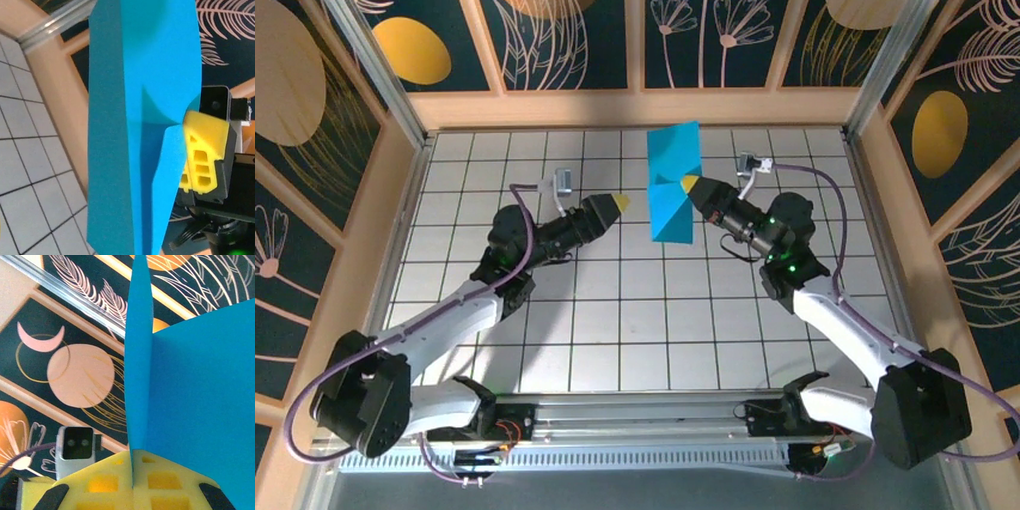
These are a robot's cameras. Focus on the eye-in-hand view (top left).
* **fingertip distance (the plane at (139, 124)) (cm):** 6.2
